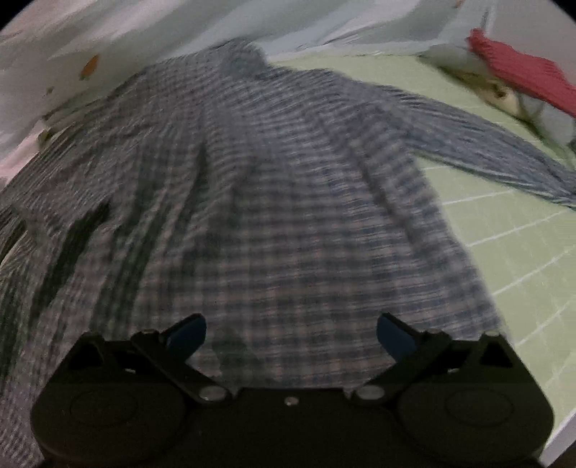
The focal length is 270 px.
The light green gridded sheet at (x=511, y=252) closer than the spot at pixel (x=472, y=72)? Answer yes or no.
yes
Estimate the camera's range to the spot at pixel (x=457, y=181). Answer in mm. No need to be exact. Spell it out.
two hundred thirty-seven millimetres
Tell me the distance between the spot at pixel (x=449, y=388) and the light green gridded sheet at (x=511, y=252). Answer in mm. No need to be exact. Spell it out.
two hundred twenty-one millimetres
